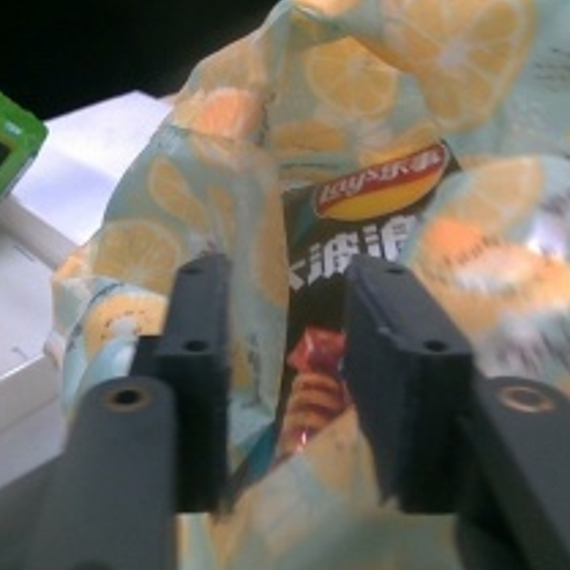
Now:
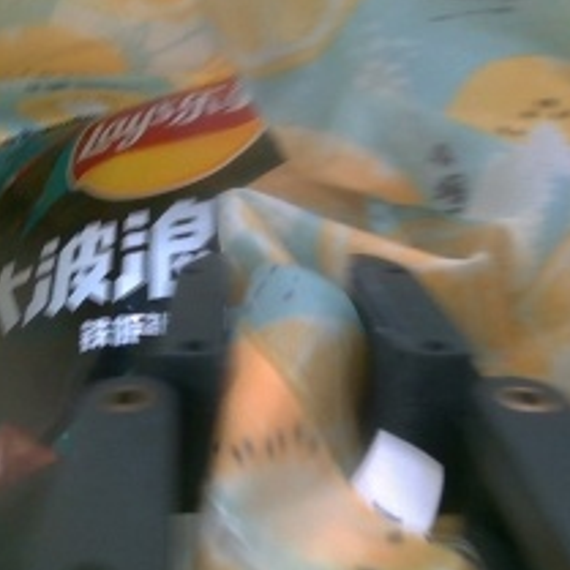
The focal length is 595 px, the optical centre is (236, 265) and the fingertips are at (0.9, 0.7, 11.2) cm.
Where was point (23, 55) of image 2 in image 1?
[295, 142]
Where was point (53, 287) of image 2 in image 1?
[323, 265]
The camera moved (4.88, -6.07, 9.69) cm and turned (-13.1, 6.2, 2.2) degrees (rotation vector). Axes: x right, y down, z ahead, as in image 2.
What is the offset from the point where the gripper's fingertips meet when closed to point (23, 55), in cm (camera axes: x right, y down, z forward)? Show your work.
In image 1: (295, 142)
Lens distortion: small
With the camera's turn undone = (295, 142) rotated by (13.1, -6.2, -2.2) degrees = (224, -10)
Disparity in x = 224 - 23 = 201 px
Pixels from centre = 224 - 236 = -12 px
Depth = (focal length * move right - pixels from centre * move ahead) / disparity = (595 * 4.88 - (-12) * 9.69) / 201 = (2903.6 - (-116.28)) / 201 = 3019.88 / 201 = 15.0 cm
Right of the camera = (x - centre x) * depth / focal length = (23 - 236) * 15.0 / 595 = -5.4 cm
Down from the camera = (y - centre y) * depth / focal length = (55 - 265) * 15.0 / 595 = -5.3 cm
From the fingertips = (right, down, depth) - fingertips = (-5.4, -5.3, 15.0) - (0.9, 0.7, 11.2) = (-6.3, -6.0, 3.8) cm
Between the fingers? no
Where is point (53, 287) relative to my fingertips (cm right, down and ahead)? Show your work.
In image 1: (323, 265)
Lens distortion: small
With the camera's turn undone = (323, 265) rotated by (13.1, -6.2, -2.2) degrees = (256, 125)
Disparity in x = 256 - 53 = 203 px
Pixels from centre = 256 - 236 = 20 px
Depth = (focal length * move right - pixels from centre * move ahead) / disparity = (595 * 4.88 - 20 * 9.69) / 203 = (2903.6 - 193.8) / 203 = 2709.8 / 203 = 13.3 cm
Right of the camera = (x - centre x) * depth / focal length = (53 - 236) * 13.3 / 595 = -4.1 cm
Down from the camera = (y - centre y) * depth / focal length = (287 - 265) * 13.3 / 595 = 0.5 cm
From the fingertips = (right, down, depth) - fingertips = (-4.1, 0.5, 13.3) - (0.9, 0.7, 11.2) = (-5.0, -0.2, 2.1) cm
Between the fingers? no
